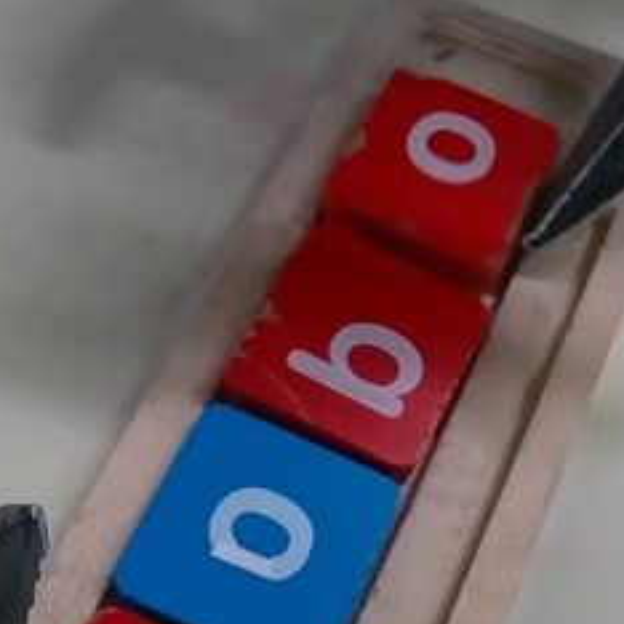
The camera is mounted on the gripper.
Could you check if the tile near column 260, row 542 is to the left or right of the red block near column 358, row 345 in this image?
left
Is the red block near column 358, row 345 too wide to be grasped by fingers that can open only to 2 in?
no
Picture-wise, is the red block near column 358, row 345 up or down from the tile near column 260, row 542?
up
